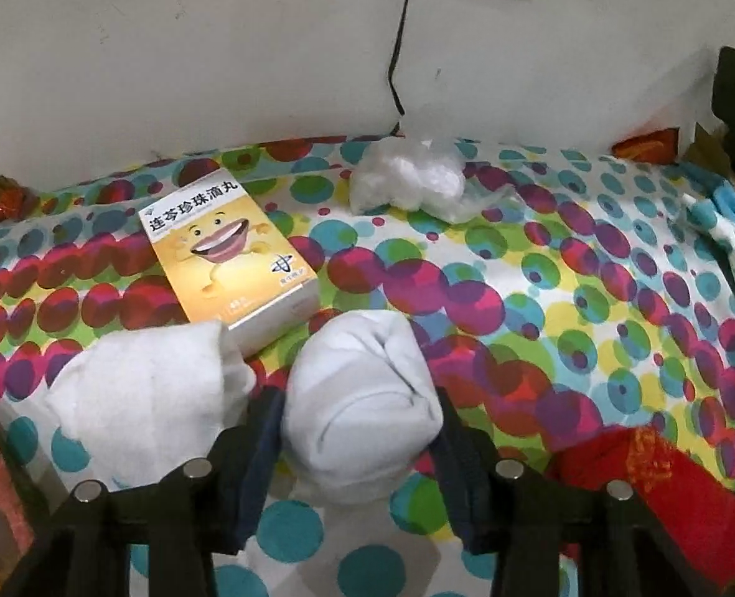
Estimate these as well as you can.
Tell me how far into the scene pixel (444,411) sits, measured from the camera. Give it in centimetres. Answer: 10.9
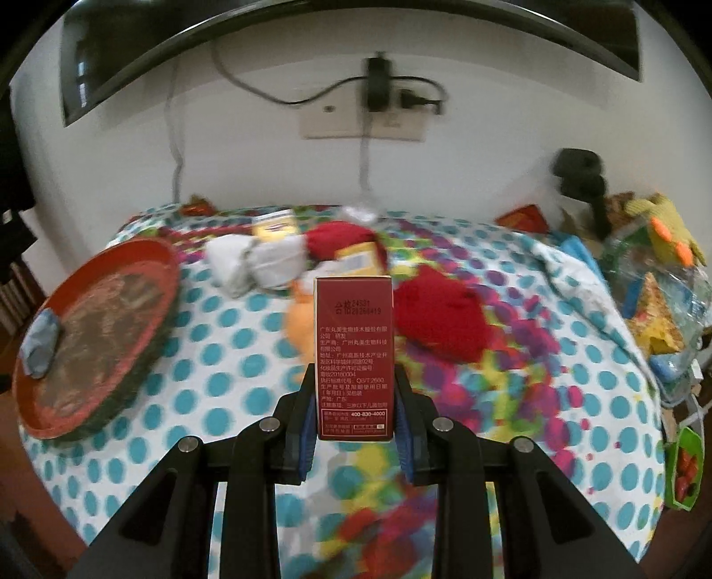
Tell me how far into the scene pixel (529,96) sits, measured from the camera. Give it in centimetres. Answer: 23.7
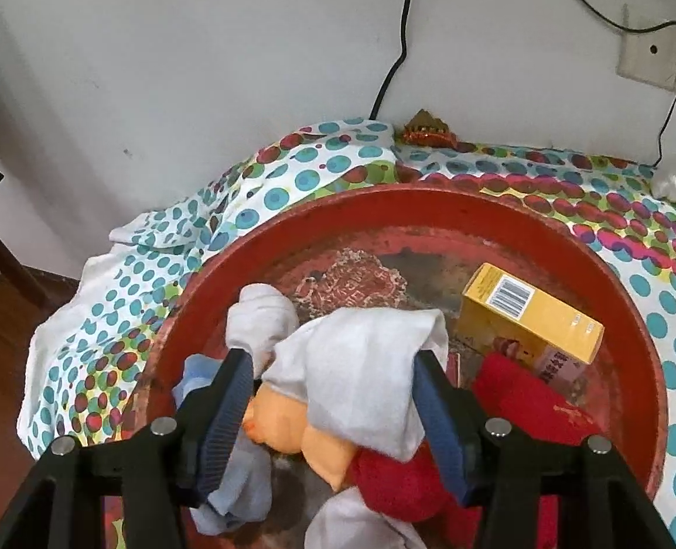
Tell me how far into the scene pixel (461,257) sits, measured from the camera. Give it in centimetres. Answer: 28.0
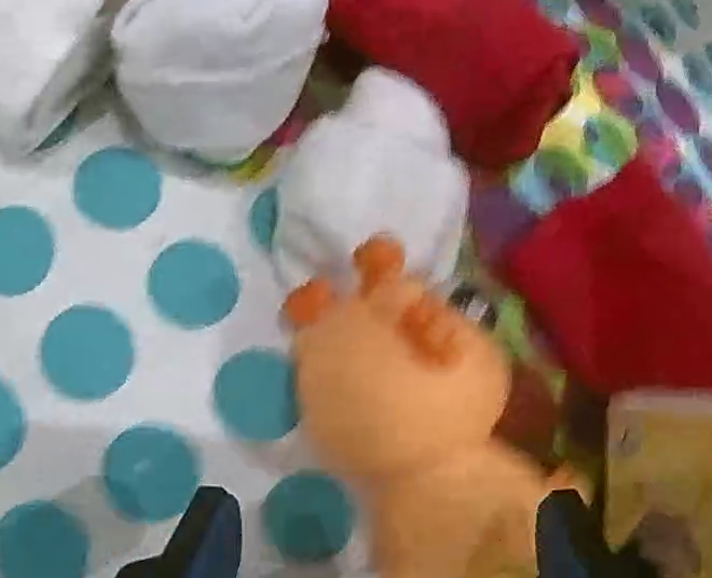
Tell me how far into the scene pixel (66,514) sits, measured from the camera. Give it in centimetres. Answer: 14.2
